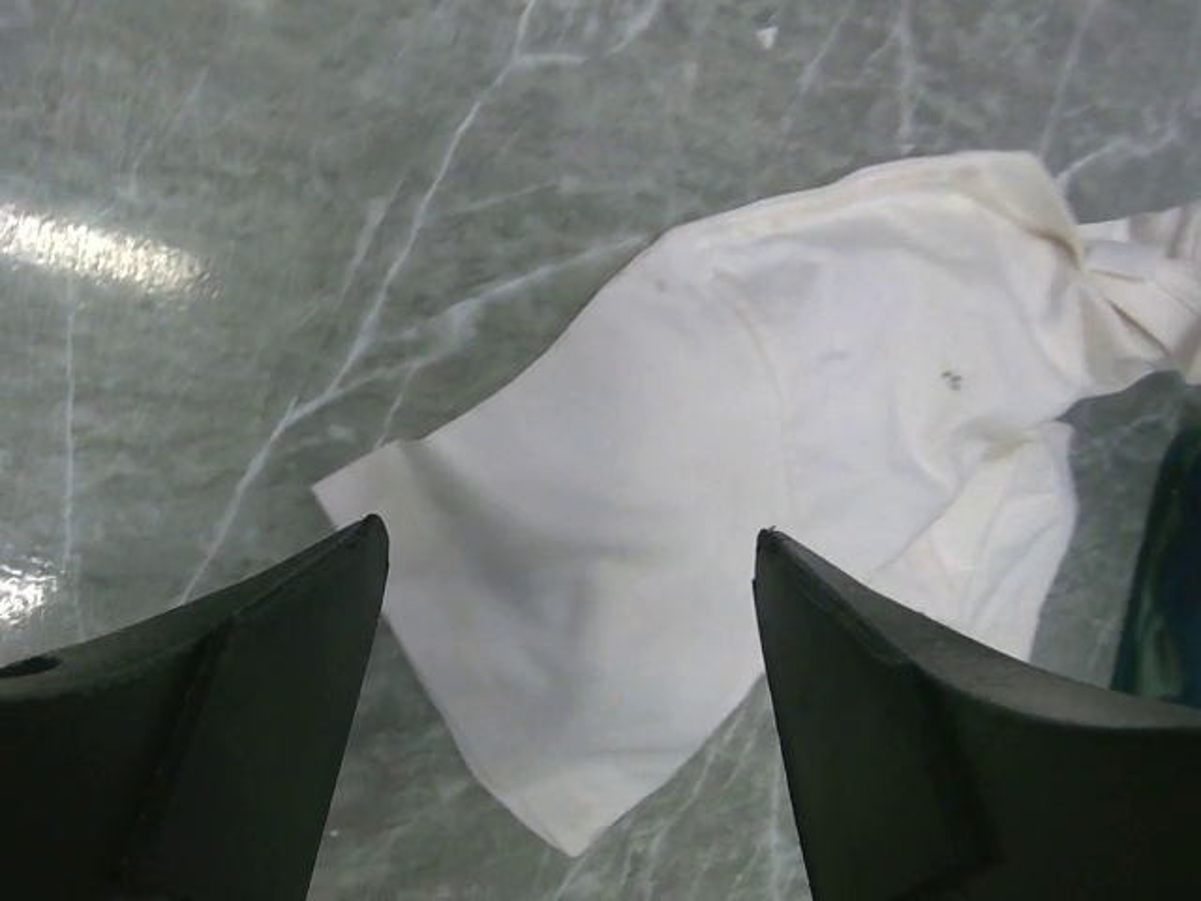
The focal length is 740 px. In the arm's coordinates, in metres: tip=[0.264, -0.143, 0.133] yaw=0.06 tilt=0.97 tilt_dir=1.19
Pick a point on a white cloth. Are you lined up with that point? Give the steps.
White cloth: pixel (845, 365)
Spot straight below the gripper: (397, 493)
Offset right in the picture ≈ 0.171 m
Offset up in the picture ≈ 0.051 m
Picture right, in the arm's axes = (cos(yaw), sin(yaw)) = (cos(0.06), sin(0.06)) = (0.998, 0.060)
Picture up, in the arm's axes = (-sin(yaw), cos(yaw)) = (-0.060, 0.998)
Move = offset right × picture right + offset up × picture up = 0.171 × (0.998, 0.060) + 0.051 × (-0.060, 0.998) = (0.168, 0.061) m
Target = tip + move = (0.264, -0.143) + (0.168, 0.061) = (0.432, -0.082) m
Distance to move = √(0.168² + 0.061²) = 0.179 m
Lined up (within 0.02 m)? 0.179 ≥ 0.02, so no
